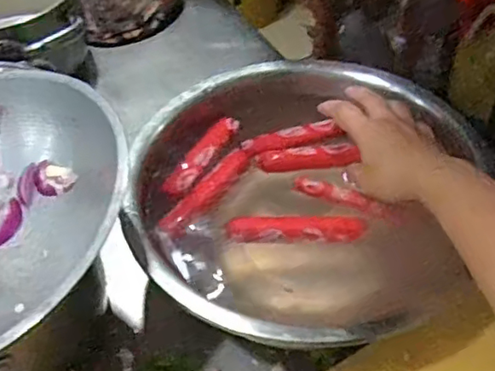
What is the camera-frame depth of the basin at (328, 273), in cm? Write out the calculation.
Edges: (130, 167), (487, 167)
Actual size across the view ≈ 32.6 cm
Apparent size = 487 − 130 = 357 px
Focal length ≈ 590 px
Depth = focal length × actual size ÷ apparent size = 590 × 32.6 ÷ 357 = 53.9 cm
